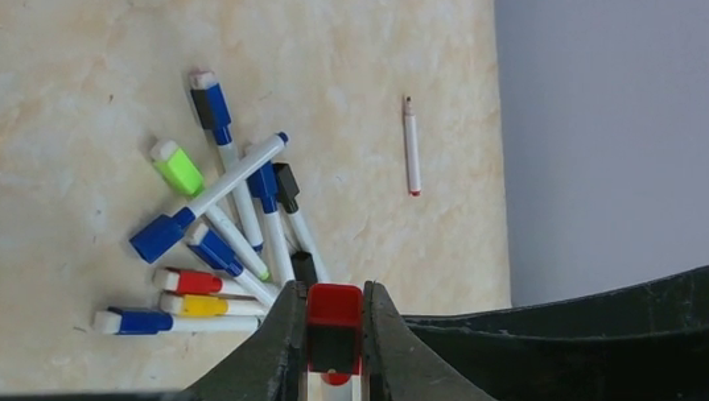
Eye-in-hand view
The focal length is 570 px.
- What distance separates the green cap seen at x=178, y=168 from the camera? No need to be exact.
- approximately 11 inches
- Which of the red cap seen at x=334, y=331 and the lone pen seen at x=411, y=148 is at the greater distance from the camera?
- the lone pen
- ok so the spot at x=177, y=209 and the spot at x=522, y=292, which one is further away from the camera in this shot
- the spot at x=522, y=292
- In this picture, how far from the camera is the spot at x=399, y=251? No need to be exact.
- approximately 20 inches
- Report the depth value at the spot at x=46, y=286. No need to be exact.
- approximately 10 inches
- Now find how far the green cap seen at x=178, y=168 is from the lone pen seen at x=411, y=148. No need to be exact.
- approximately 10 inches
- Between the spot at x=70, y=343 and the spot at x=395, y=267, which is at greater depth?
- the spot at x=395, y=267
